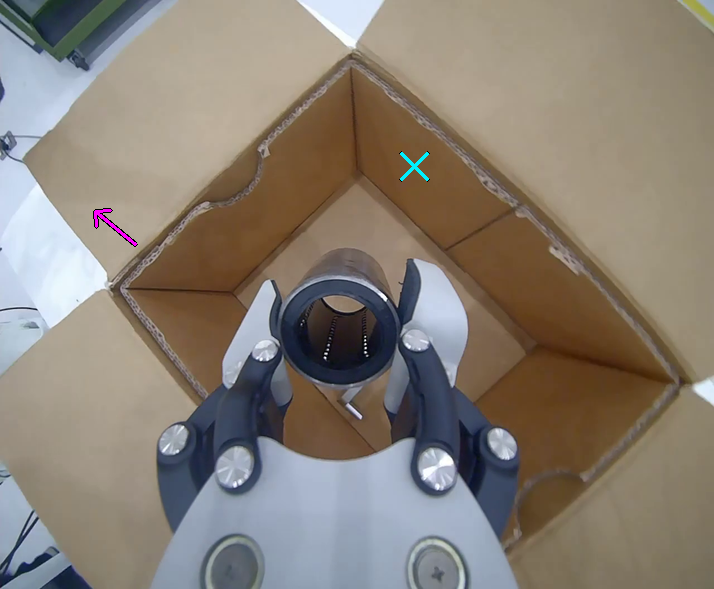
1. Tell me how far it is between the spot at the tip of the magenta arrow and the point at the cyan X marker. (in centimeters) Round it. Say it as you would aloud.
Twenty-four centimetres
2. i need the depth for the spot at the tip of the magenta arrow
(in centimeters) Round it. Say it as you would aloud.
Seventeen centimetres
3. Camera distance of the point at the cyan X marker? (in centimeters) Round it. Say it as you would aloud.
Twenty-one centimetres
